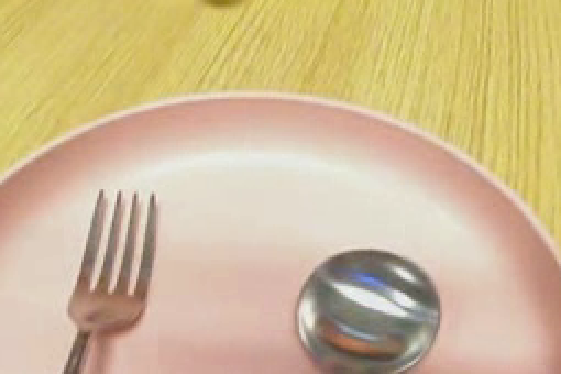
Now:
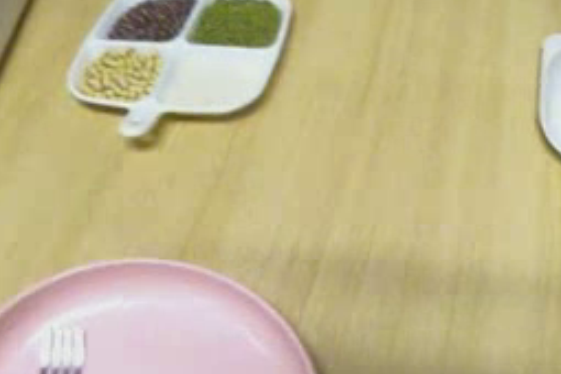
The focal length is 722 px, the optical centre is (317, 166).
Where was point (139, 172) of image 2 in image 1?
[221, 27]
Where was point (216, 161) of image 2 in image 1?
[322, 22]
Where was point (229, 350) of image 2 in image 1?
[392, 227]
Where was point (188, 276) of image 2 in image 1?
[326, 123]
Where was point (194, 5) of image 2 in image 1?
out of view
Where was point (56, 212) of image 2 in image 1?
[105, 66]
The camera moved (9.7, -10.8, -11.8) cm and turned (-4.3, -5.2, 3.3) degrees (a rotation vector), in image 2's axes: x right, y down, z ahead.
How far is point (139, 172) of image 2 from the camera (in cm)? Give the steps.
Same point in image 1: (221, 27)
Lens distortion: too large to triangulate
Depth ≈ 47.1 cm
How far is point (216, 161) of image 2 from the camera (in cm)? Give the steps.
Same point in image 1: (322, 22)
Lens distortion: too large to triangulate
Depth ≈ 47.5 cm
